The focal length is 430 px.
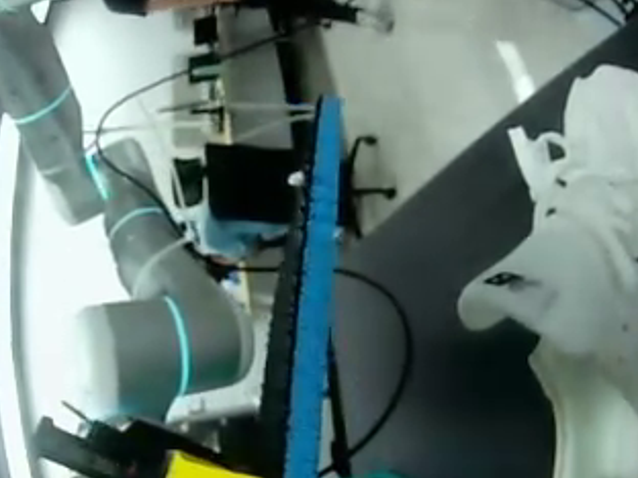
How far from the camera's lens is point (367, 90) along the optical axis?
247.8 centimetres

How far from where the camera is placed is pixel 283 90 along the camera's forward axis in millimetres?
3762

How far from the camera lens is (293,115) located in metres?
3.354

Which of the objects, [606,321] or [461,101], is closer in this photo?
[606,321]

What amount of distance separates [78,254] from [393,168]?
237.1 centimetres

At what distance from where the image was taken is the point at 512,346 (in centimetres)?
37.3

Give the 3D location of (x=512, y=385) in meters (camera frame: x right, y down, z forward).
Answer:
(0.189, 0.131, 0.370)

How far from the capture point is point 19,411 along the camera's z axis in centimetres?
227.4

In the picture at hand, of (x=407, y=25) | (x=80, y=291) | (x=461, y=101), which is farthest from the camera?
(x=80, y=291)

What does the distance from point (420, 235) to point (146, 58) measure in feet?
12.630

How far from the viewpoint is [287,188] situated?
7.261 ft

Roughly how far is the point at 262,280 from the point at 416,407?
260.7 cm

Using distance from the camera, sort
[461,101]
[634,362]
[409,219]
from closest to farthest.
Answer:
[634,362] < [409,219] < [461,101]

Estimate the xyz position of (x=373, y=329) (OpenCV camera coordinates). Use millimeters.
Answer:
(91, 150, 706)

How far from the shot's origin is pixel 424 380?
0.536 metres

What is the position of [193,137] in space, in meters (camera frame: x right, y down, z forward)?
(-0.992, -0.858, 3.360)

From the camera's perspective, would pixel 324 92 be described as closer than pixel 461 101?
No

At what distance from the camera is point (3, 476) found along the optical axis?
1.903 metres

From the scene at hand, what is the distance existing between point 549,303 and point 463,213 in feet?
1.016

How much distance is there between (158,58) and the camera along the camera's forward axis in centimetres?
356.9

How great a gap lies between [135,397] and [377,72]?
7.665 feet

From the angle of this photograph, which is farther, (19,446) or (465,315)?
(19,446)

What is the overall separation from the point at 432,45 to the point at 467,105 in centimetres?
39.5
